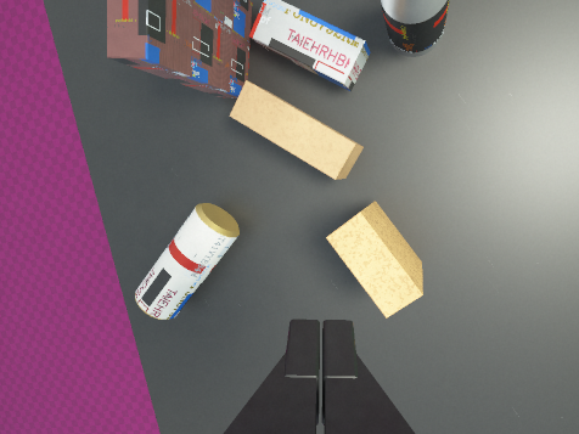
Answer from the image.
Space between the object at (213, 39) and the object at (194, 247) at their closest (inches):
4 inches
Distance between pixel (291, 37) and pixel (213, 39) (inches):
3 inches
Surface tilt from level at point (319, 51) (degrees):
0 degrees
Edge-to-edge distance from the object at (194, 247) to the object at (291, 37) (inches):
7 inches
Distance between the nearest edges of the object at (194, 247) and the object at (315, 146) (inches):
4 inches
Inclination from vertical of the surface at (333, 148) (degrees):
90 degrees
